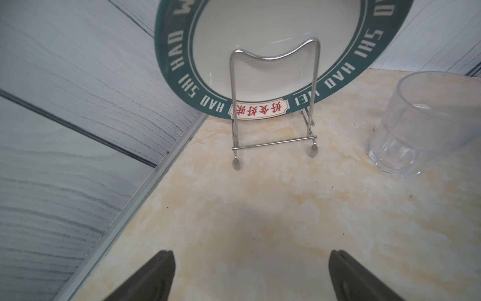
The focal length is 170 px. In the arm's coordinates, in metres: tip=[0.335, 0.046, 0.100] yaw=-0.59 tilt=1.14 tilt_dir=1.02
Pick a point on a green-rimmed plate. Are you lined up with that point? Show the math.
Green-rimmed plate: at (203, 29)
Spot straight below the gripper: (253, 274)
Gap right in the image ≈ -0.026 m
Gap up in the image ≈ 0.125 m
Image right, in the arm's axes = (cos(yaw), sin(yaw)) = (cos(-0.59), sin(-0.59)) = (0.831, -0.556)
Image up, in the arm's axes = (-sin(yaw), cos(yaw)) = (0.556, 0.831)
Move = gap right × image right + gap up × image up = -0.026 × (0.831, -0.556) + 0.125 × (0.556, 0.831) = (0.048, 0.118) m
New position = tip + move = (0.335, 0.046) + (0.048, 0.118) = (0.383, 0.164) m
Distance to move = √(0.048² + 0.118²) = 0.127 m
Lined up (within 0.02 m)? 0.127 ≥ 0.02, so no
